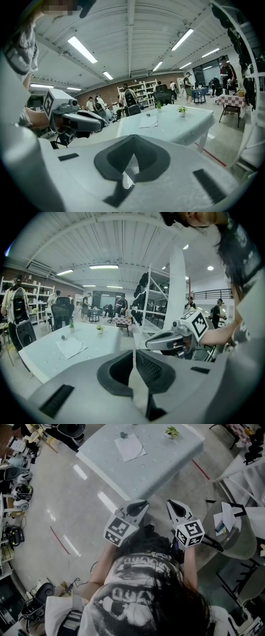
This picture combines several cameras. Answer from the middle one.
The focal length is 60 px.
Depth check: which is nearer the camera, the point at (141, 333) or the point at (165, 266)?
point at (141, 333)
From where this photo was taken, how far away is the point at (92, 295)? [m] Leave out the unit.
4.18
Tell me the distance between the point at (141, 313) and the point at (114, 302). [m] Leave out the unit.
3.72
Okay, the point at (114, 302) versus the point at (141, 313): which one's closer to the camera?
point at (141, 313)
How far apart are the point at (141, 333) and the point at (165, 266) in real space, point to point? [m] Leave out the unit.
2.75
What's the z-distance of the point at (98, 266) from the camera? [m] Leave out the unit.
1.79
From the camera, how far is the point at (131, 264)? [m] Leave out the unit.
2.20
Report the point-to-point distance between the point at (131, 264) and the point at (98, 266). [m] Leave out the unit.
1.36
